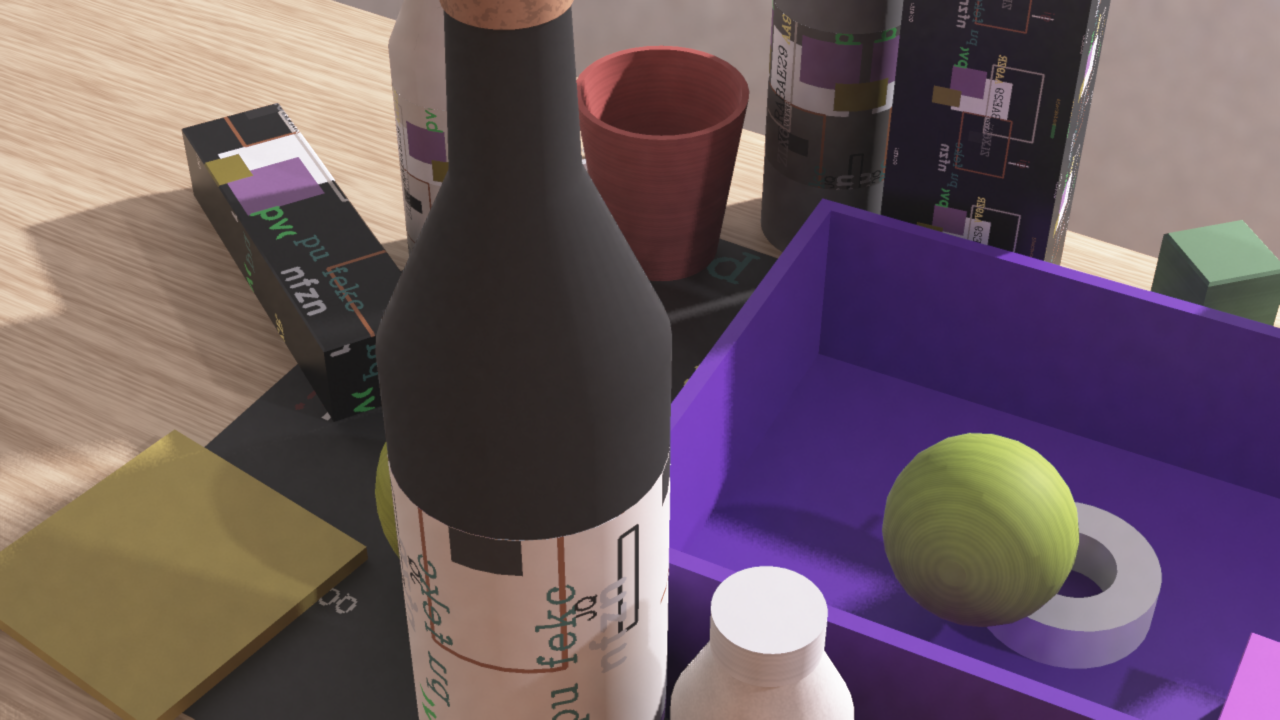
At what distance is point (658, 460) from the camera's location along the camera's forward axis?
475mm

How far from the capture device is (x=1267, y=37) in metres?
1.071

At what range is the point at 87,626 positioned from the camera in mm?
629

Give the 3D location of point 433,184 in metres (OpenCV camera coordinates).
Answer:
(-0.084, -0.072, 0.743)

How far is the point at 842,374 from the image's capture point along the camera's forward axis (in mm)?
737

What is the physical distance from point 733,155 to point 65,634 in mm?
325

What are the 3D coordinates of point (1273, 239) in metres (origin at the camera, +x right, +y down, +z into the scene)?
(0.398, -0.076, 1.145)

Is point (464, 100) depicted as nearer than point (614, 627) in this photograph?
Yes

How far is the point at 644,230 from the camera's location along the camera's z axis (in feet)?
2.515

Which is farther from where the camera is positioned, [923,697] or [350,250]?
[350,250]

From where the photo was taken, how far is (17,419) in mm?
720

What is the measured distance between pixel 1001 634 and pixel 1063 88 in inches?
7.60

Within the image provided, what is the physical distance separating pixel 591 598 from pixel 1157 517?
281mm

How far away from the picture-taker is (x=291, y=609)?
0.636 metres

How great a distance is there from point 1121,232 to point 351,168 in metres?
0.569

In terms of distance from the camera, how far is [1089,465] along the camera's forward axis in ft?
2.285

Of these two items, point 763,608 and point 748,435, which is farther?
point 748,435
